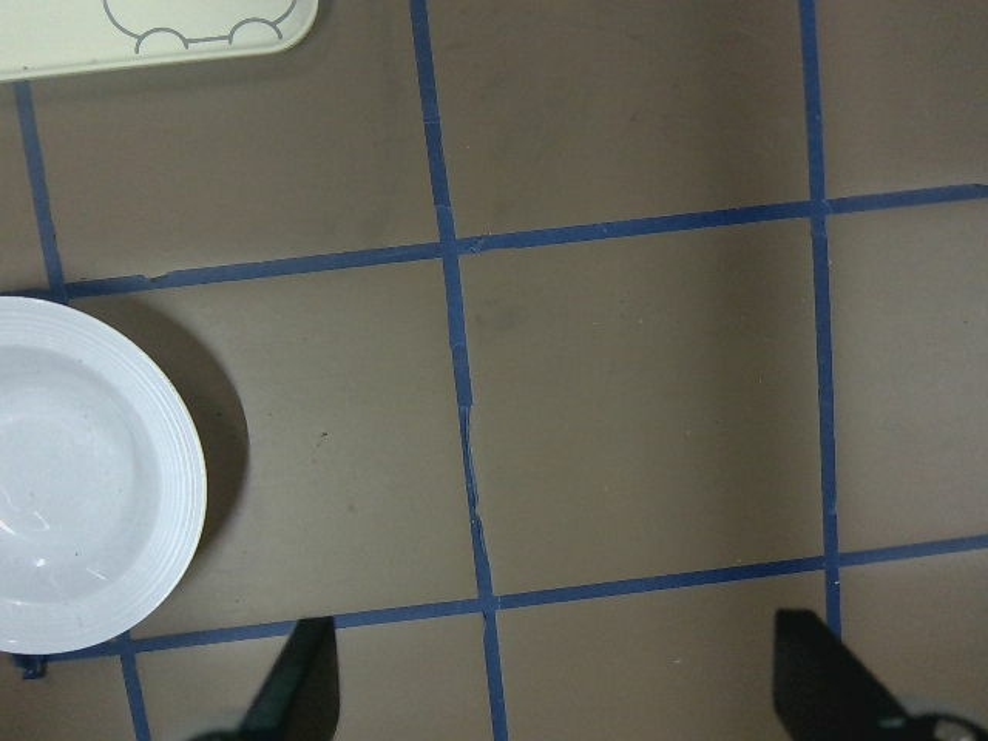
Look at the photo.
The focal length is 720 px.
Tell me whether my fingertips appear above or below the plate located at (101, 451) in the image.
Below

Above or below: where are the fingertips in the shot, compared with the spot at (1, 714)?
Above

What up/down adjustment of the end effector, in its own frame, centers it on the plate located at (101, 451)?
Down: 2.7 centimeters

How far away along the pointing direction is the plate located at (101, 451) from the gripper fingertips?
Approximately 29.7 centimeters

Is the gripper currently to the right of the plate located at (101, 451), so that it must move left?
Yes

